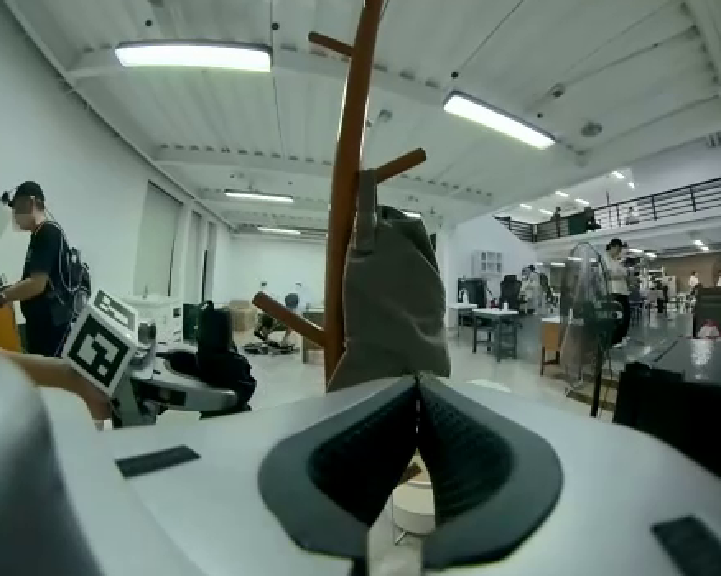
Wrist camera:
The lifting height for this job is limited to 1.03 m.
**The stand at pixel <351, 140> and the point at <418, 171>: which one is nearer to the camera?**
stand at pixel <351, 140>

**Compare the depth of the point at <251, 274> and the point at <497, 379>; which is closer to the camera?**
point at <497, 379>

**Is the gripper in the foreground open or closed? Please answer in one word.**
Closed

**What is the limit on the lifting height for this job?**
1.03 m

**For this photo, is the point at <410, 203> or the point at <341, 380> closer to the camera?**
point at <341, 380>

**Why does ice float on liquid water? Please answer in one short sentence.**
Ice floats because it is less dense than liquid water.

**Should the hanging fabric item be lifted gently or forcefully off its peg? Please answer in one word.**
Gently

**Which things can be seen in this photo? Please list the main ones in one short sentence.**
The photo shows a wooden rack with a fabric bag hanging on it, a fan, tables, ceiling lights, several people and a cube with black and white markers.

